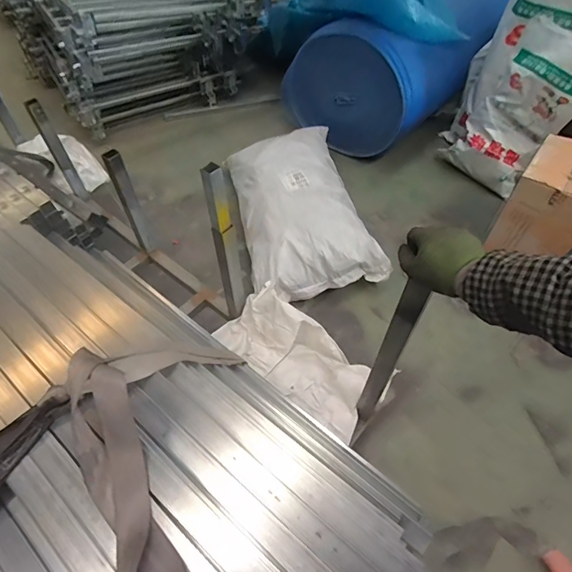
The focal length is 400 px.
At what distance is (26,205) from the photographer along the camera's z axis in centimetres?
115.8

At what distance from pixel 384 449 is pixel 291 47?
2.00 metres

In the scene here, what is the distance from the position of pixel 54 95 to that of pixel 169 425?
92.64 inches

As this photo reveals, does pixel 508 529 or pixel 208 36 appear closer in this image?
pixel 508 529

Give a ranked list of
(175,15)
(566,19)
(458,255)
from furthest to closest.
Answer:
(175,15) > (566,19) > (458,255)

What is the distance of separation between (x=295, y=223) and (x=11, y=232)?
87.2 cm

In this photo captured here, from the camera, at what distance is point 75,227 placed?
4.437 feet

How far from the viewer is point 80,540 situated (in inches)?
20.96

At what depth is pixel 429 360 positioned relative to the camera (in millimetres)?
1317

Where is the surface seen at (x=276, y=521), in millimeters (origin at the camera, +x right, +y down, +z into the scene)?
(-14, 343, 577)

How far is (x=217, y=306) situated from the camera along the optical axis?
123.8 centimetres

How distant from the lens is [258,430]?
69.8 centimetres

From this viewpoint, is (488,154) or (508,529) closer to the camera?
(508,529)

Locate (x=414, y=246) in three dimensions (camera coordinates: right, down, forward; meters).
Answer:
(0.185, -0.057, 0.571)

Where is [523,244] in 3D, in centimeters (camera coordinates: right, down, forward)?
(93.1, -16.3, 155.2)

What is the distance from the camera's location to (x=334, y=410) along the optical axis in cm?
101.8

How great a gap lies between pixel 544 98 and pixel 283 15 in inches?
50.45

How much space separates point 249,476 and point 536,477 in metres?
0.97

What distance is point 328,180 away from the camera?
159.8cm

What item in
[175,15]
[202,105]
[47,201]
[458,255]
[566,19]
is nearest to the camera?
[458,255]

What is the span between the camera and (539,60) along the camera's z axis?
5.020 feet

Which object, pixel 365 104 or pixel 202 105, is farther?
pixel 202 105

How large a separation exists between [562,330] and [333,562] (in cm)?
42.5
